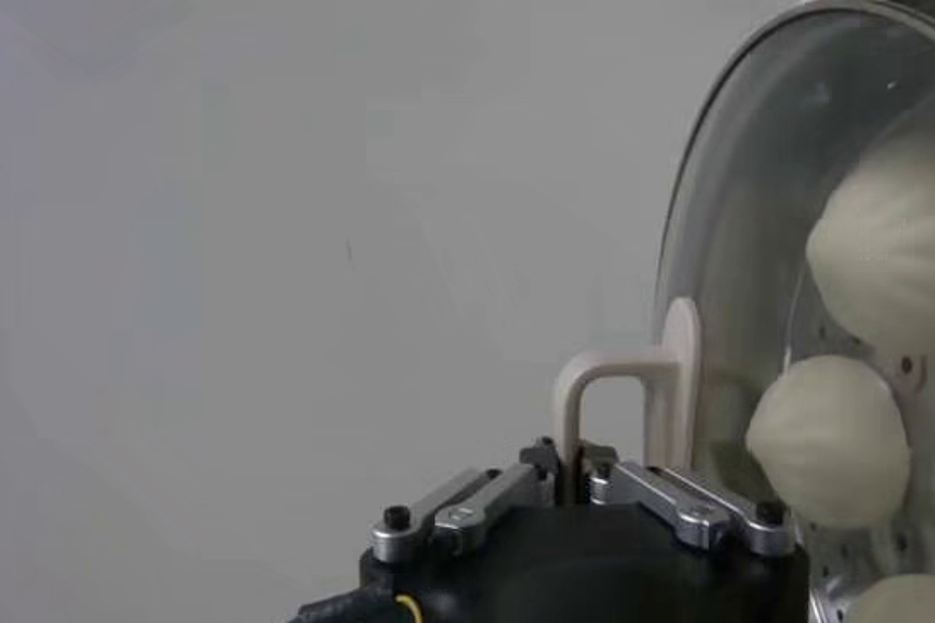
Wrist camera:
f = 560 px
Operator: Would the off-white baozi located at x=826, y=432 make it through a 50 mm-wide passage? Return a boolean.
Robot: false
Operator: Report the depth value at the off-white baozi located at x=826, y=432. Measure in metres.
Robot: 0.235 m
